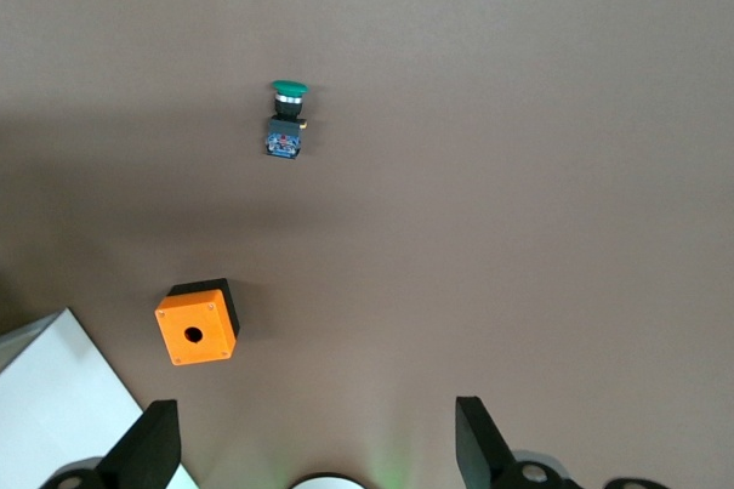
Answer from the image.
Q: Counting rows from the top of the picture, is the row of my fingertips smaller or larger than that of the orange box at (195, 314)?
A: larger
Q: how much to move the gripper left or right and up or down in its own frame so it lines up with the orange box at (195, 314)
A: 162 mm left; 76 mm down
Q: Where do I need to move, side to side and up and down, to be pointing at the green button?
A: 49 mm left; 174 mm up
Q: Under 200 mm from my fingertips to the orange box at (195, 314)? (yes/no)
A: no
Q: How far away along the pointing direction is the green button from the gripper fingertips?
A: 346 mm
